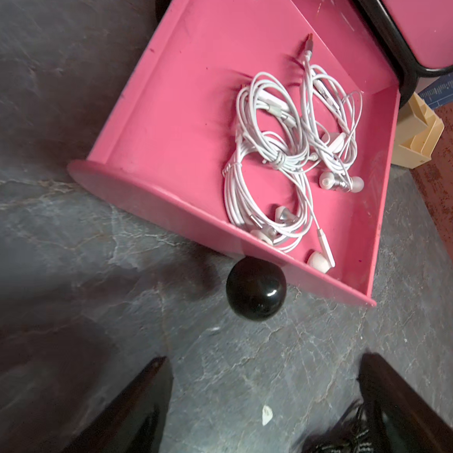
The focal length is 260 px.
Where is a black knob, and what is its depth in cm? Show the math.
Position in the image: (257, 282)
Endpoints: (226, 280), (284, 298)
Size in the image = sqrt((284 - 226)^2 + (298 - 280)^2) = 61 px
Real size: about 2.9 cm
Depth = focal length * real size / size in the image = 260 * 2.9 / 61 = 12.4 cm
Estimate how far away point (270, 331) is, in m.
0.173
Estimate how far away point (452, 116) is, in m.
0.608
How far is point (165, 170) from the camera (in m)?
0.125
